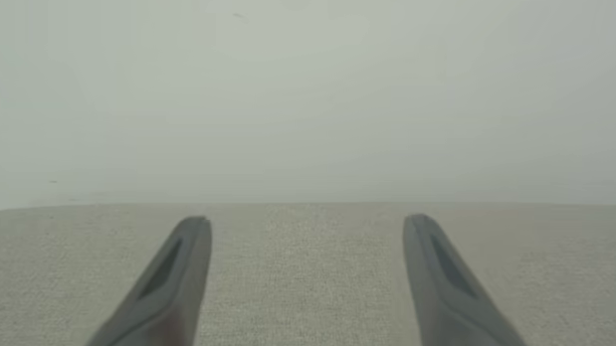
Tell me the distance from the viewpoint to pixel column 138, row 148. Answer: 69.8cm
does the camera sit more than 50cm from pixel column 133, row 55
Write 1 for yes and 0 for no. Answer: 1
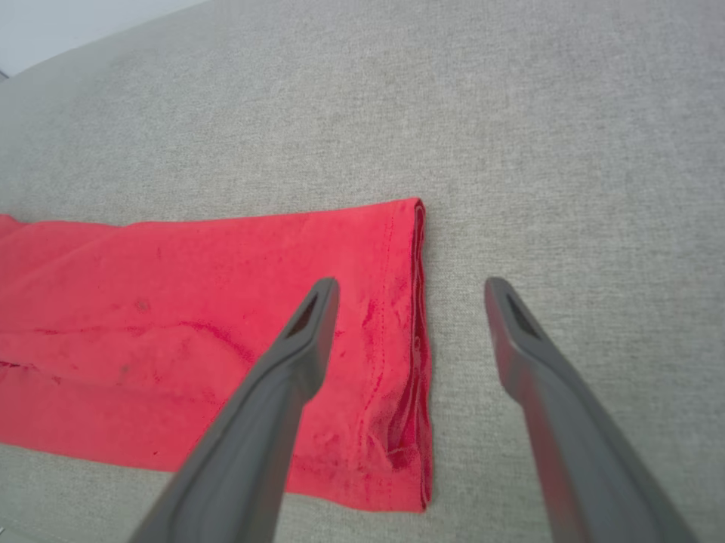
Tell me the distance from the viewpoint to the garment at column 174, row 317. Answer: 22.3cm
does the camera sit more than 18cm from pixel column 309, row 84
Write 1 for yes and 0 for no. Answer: 1
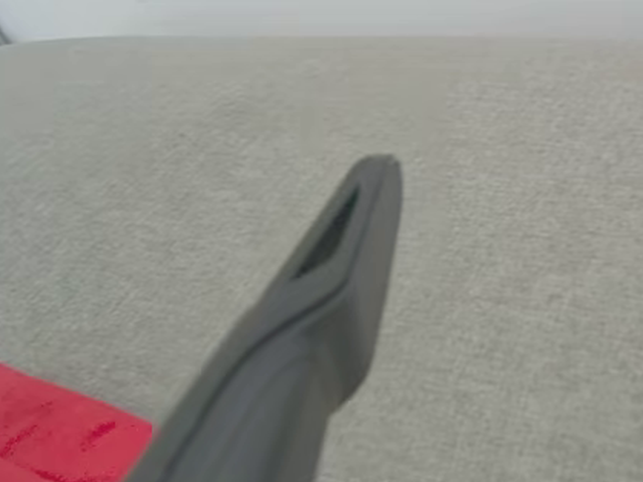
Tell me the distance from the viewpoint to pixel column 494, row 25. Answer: 64.7cm
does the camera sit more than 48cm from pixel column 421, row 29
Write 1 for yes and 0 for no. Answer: 1
